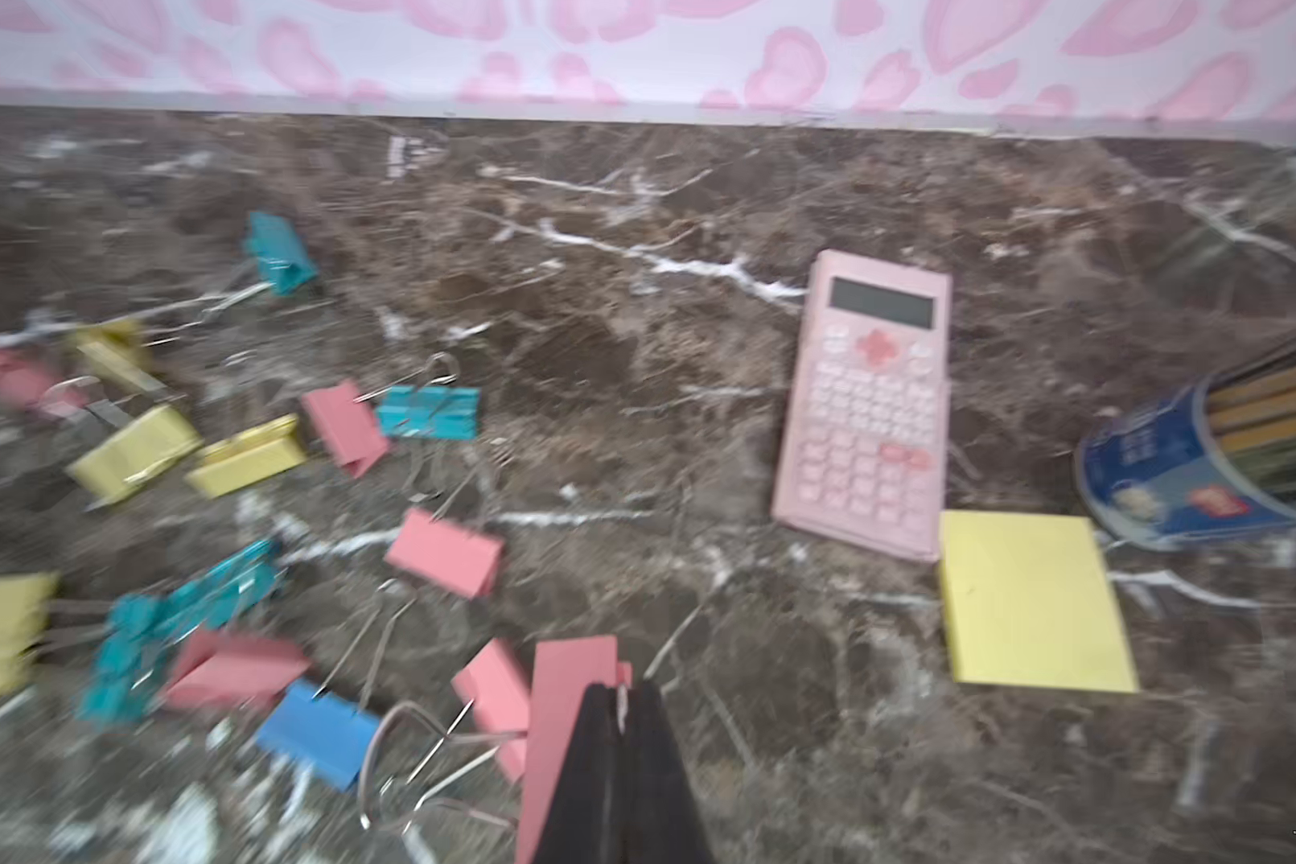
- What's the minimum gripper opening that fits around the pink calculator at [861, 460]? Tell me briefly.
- 8.2 cm or so.
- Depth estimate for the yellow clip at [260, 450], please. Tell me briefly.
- The camera is 29.5 cm from the yellow clip at [260, 450].
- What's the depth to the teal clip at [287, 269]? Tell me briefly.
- 34.7 cm, roughly.
